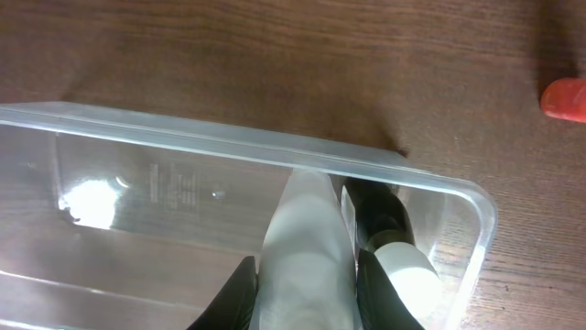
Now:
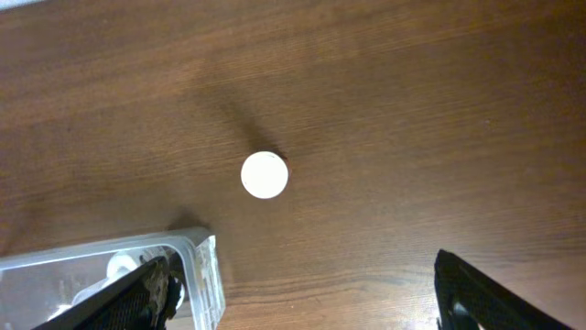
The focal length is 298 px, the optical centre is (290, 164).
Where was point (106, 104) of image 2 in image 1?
out of view
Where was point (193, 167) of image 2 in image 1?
[422, 48]
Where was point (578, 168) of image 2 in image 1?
out of view
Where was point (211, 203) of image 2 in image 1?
[424, 118]
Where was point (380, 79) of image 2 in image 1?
out of view
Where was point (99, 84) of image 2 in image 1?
out of view
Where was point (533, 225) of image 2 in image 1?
out of view
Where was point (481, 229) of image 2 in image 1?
out of view
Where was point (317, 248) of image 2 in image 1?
[544, 227]
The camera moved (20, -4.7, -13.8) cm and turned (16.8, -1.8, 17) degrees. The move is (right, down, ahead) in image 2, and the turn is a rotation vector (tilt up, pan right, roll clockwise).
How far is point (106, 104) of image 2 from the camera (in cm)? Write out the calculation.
In image 1: out of view, so can't triangulate
Depth ≈ 36.8 cm
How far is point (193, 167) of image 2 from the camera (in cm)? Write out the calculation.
In image 1: (422, 48)
Lens distortion: small
Corrected for the turn = (422, 48) rotated by (-16.8, 1.8, -17) degrees = (397, 107)
Shift in x = 397 − 193 = 204 px
Pixels from centre = 397 − 290 = 107 px
Depth = (focal length × move right − pixels from centre × move ahead) ÷ shift = (298 × 20 − 107 × (-13.8)) ÷ 204 = (5960 − (-1476.6)) ÷ 204 = 7436.6 ÷ 204 = 36.5 cm
